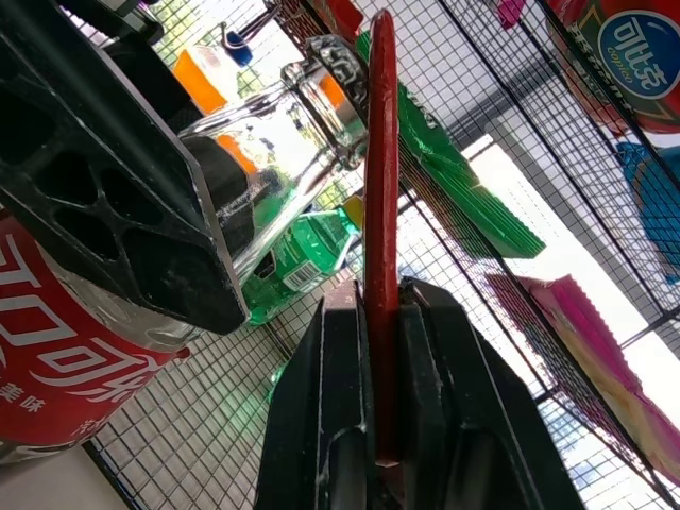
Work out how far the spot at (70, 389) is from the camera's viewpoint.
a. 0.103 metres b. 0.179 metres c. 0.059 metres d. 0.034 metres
a
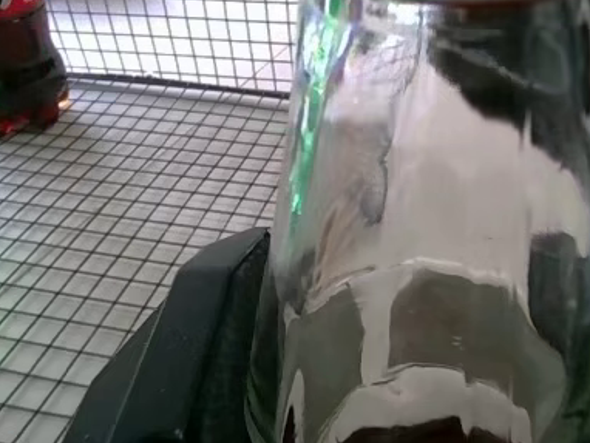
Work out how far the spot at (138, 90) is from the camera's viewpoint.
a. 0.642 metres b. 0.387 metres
b
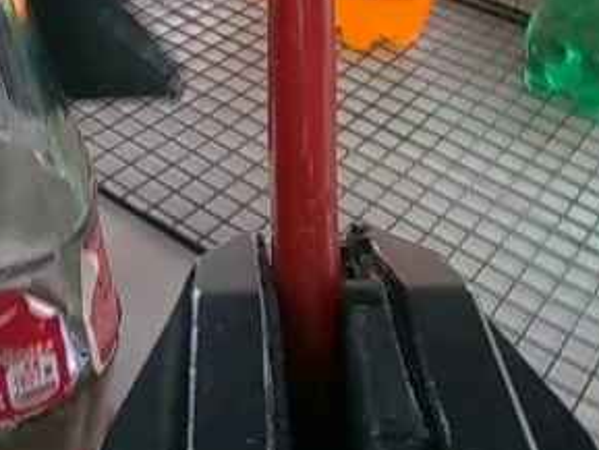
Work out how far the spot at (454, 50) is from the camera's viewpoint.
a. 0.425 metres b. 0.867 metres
a
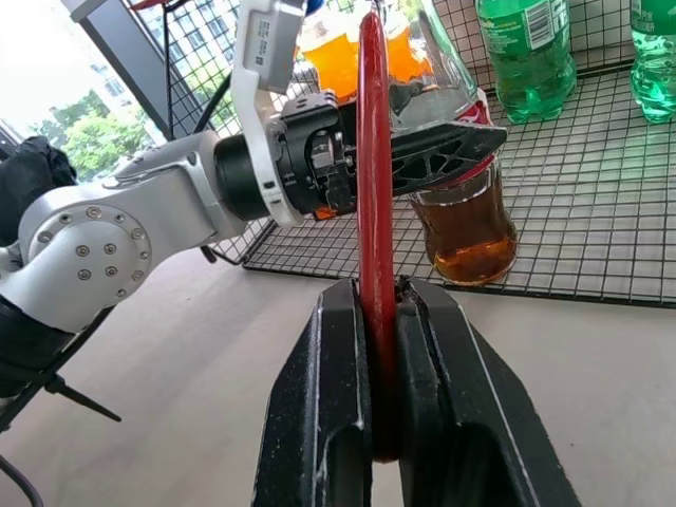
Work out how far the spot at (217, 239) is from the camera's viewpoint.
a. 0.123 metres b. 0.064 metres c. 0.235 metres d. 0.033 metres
c
